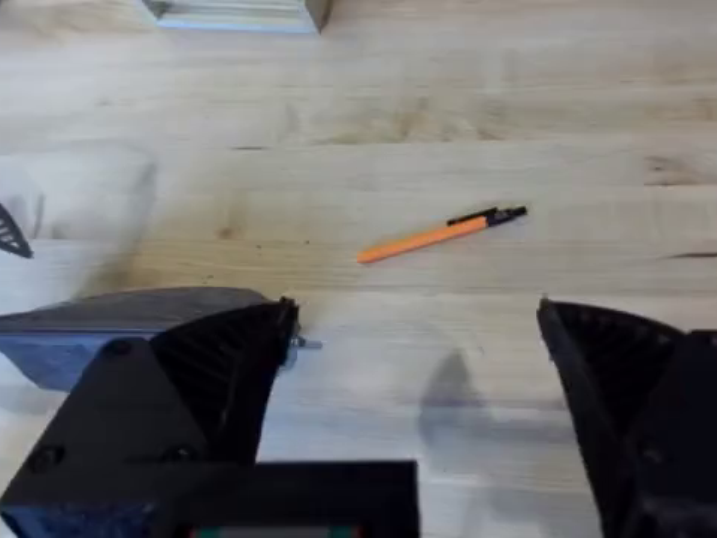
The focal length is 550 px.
camera to the surface at (117, 165) distance pls
Use a full sentence. Measured from the camera, the surface at (117, 165) is 56.2 cm away.
So how far away from us is the surface at (168, 302) in this picture? Use a full sentence. Measured from the camera, the surface at (168, 302) is 45.6 cm away.
What distance separates the surface at (117, 165) from the surface at (580, 32)? Use a full sentence. A straight line from the surface at (117, 165) to the surface at (580, 32) would be 45.6 cm long.
